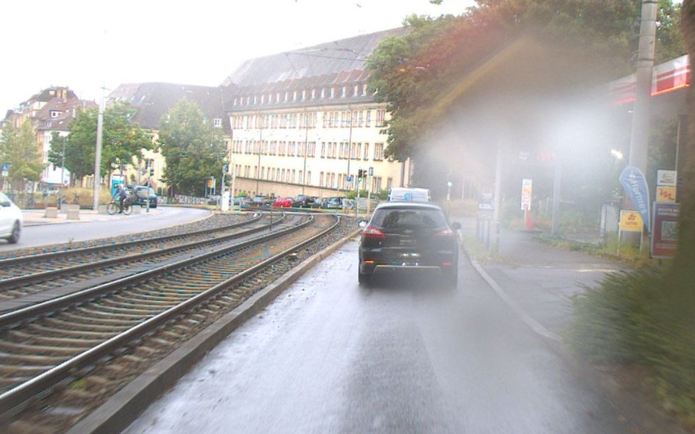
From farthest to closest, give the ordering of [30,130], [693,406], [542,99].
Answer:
[30,130] → [542,99] → [693,406]

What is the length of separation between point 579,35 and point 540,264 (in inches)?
1249

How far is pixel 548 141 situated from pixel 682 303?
35.6 metres

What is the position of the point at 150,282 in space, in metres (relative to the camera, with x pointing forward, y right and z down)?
(19.22, -3.33, 1.05)

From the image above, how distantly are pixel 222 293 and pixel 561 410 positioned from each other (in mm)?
9901

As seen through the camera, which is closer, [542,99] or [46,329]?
[46,329]

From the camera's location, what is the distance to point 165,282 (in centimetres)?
1918

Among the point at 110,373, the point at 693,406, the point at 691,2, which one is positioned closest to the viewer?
the point at 693,406

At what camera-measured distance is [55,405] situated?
8.34 metres

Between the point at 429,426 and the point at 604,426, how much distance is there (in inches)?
46.2

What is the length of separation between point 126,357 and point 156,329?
1.75 m

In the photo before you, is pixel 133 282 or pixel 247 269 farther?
pixel 247 269

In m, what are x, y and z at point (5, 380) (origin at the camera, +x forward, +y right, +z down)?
(9.57, -2.84, 1.30)

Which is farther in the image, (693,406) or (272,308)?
(272,308)

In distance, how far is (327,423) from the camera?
7613 millimetres

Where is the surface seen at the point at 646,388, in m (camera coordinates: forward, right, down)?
(8.02, 2.17, 1.19)

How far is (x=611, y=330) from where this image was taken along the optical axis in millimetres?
9235

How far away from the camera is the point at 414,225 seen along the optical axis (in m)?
19.2

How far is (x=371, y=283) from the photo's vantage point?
764 inches

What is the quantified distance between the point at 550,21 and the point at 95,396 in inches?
2051

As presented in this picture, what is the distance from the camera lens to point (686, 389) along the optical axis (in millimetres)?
7123

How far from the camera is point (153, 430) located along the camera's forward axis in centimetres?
734

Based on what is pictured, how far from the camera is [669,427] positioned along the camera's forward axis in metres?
7.06
